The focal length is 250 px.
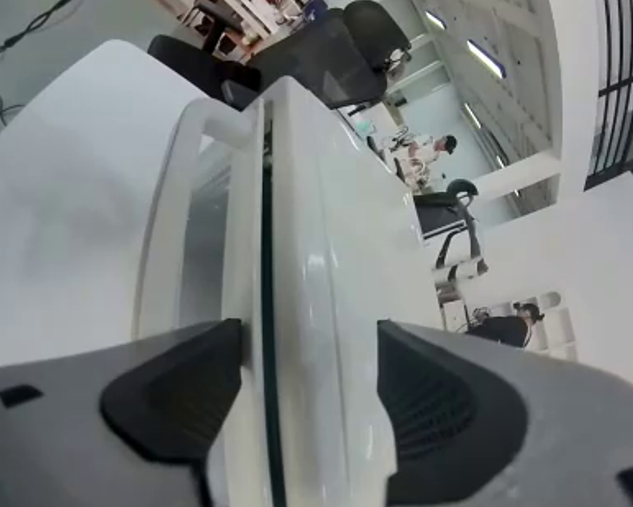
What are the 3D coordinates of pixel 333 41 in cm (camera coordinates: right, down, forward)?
(7.8, -82.6, 74.8)

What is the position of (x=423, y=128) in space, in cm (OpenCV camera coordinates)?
(273.9, -300.7, 535.3)

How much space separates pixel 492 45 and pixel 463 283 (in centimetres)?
366.4

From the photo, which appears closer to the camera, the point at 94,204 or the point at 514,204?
the point at 94,204

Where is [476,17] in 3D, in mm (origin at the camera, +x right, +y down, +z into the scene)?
(2549, -3420, 2293)

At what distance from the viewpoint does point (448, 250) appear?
2490 millimetres

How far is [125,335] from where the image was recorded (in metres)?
0.242

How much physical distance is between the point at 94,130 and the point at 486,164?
684.5 cm

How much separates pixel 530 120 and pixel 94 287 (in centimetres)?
487.9

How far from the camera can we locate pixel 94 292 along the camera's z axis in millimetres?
224

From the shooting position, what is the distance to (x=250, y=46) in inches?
61.06

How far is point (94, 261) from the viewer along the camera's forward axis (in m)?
0.229

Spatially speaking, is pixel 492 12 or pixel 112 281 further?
pixel 492 12

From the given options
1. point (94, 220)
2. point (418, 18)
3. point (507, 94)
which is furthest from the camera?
point (418, 18)

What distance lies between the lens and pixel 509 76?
2.636m

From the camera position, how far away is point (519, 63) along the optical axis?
2144 millimetres

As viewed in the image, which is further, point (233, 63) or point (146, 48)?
point (146, 48)

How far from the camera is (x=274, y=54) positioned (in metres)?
0.822

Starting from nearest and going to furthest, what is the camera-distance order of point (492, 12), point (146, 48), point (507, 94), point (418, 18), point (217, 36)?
point (217, 36)
point (146, 48)
point (492, 12)
point (507, 94)
point (418, 18)

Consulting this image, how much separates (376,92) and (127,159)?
79.6cm

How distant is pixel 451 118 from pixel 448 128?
0.271m

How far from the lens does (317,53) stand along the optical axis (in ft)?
2.536

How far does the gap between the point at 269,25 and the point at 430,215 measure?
2.323 metres
